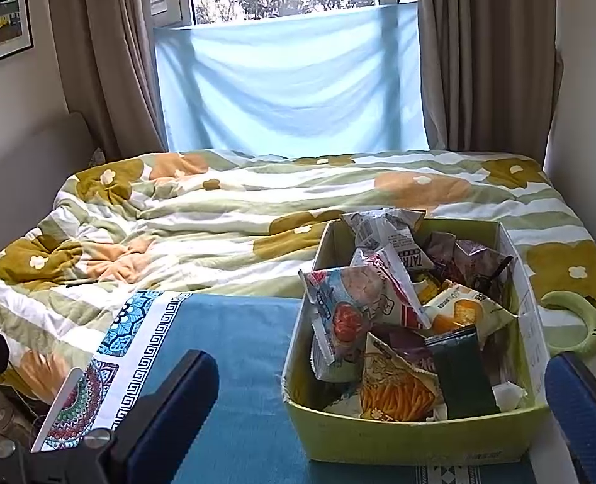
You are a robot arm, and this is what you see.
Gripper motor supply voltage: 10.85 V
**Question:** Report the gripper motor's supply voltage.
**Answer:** The gripper motor's supply voltage is 10.85 V.

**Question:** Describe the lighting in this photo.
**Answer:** Bright daylight from the window behind, dimmer foreground

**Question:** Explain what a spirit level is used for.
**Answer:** A spirit level is used to check whether a surface is exactly horizontal or vertical.

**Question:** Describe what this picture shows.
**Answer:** An open yellow-green box full of snack packets sits on a blue patterned cloth in front of a bed with a floral, striped cover, with a curtained window behind it and dark gripper fingers at the lower edges.

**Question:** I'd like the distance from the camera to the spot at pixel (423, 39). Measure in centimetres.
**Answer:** ~122 cm

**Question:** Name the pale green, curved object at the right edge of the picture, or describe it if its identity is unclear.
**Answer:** It is a pale green ring-shaped object, but it's unclear exactly what it is.

